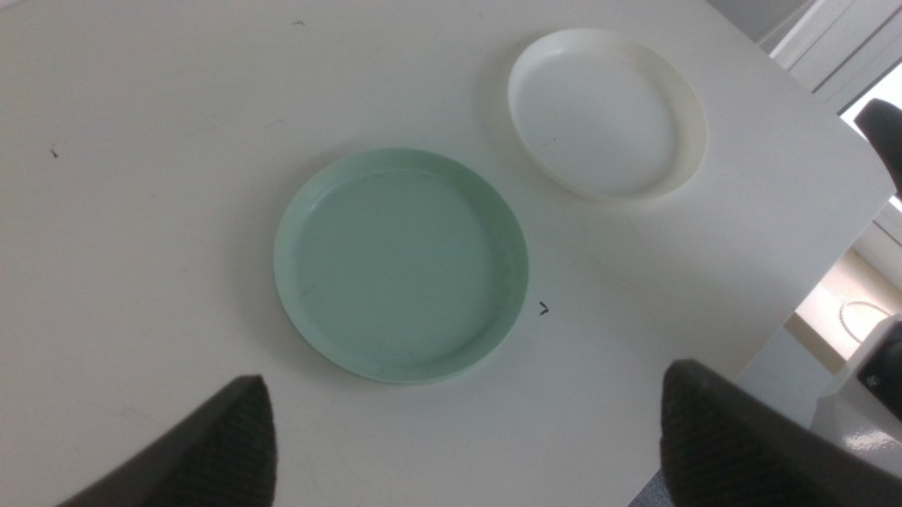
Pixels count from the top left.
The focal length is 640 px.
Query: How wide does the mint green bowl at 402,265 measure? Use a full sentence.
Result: Width-wise, the mint green bowl at 402,265 comes in at 189 millimeters.
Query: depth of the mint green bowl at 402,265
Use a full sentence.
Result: The distance between the lens and the mint green bowl at 402,265 is 493 millimeters.
